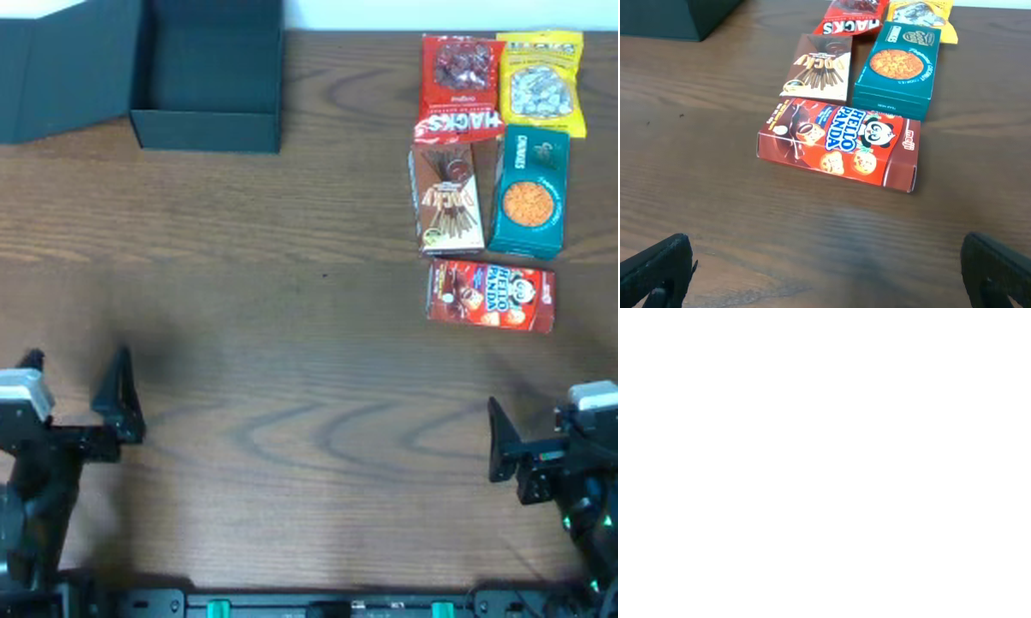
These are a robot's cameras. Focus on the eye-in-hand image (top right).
measured depth of the surface at [789, 285]: 20.8 centimeters.
the surface at [974, 83] compared to the surface at [976, 221], nearer: The surface at [976, 221].
the surface at [976, 221] to the Hello Panda box seen at [841, 145] dist: 13.3 centimeters.
the Hello Panda box seen at [841, 145] camera range: 24.3 centimeters.
the surface at [943, 217] depth value: 24.3 centimeters.
the surface at [905, 289] depth: 20.6 centimeters.
the surface at [701, 226] depth (from camera): 24.0 centimeters.
the surface at [936, 235] camera depth: 23.2 centimeters.
